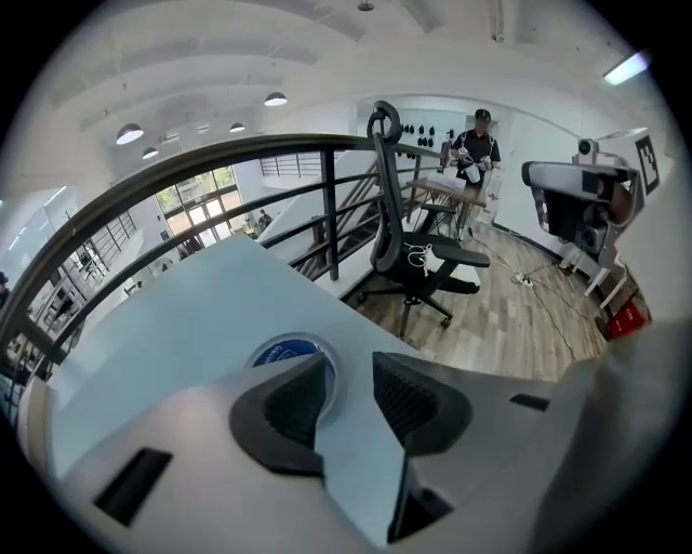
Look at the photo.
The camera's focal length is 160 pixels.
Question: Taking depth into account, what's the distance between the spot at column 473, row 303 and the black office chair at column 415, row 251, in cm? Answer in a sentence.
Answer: The segment joining the spot at column 473, row 303 and the black office chair at column 415, row 251 has a length of 77.1 cm.

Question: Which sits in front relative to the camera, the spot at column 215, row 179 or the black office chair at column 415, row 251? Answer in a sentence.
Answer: Looking at the spot at column 215, row 179 and the black office chair at column 415, row 251, what sits nearer the lens is the black office chair at column 415, row 251.

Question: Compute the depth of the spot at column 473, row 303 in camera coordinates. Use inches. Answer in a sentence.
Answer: From the lens, the spot at column 473, row 303 is about 44.7 in away.

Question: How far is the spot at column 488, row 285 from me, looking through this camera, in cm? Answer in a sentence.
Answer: The spot at column 488, row 285 sits 128.5 cm from the camera.

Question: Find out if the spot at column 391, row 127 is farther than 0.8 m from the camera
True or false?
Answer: False

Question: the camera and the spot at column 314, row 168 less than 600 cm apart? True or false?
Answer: True

